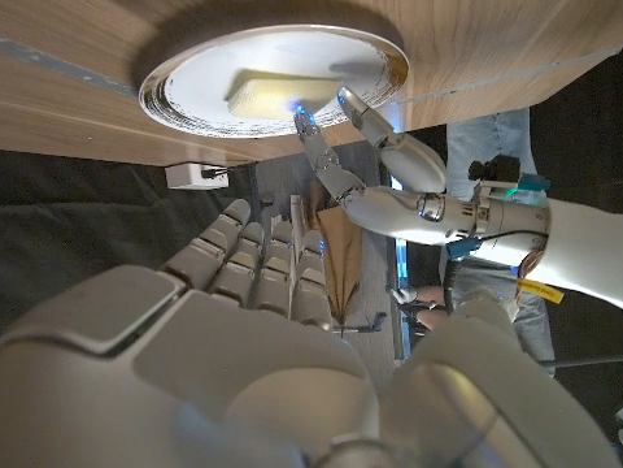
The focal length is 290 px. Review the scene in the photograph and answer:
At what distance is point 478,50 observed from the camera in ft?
1.00

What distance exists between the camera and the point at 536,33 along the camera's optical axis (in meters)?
0.29

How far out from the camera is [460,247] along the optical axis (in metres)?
0.28

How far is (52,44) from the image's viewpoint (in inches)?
7.42

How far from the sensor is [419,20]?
23.6cm

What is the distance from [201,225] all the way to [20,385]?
2.366 feet

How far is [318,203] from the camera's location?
1829 millimetres

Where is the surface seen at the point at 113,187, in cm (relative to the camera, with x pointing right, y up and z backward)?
(-36.0, 7.7, -50.5)

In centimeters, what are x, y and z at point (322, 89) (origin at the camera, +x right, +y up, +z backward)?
(1.1, 14.3, -31.6)

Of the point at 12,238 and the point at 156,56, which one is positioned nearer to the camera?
the point at 156,56

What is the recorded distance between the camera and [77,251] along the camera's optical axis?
0.44 metres

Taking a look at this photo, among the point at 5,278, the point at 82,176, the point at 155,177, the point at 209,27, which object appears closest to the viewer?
the point at 209,27

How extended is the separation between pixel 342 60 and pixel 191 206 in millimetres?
540

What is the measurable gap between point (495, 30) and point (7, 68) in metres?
0.40

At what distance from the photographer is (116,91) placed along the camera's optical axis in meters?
0.27

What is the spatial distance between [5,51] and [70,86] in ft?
0.19

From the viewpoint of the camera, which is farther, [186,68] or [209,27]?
[186,68]

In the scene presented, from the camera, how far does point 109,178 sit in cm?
50.0

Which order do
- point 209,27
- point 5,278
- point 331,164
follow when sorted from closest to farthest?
point 209,27 < point 331,164 < point 5,278

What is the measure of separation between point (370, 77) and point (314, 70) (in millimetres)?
64

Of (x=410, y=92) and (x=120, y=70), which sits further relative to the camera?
(x=410, y=92)

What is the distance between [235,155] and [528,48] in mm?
505

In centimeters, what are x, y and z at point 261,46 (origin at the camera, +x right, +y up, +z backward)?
(-3.9, 13.3, -22.5)
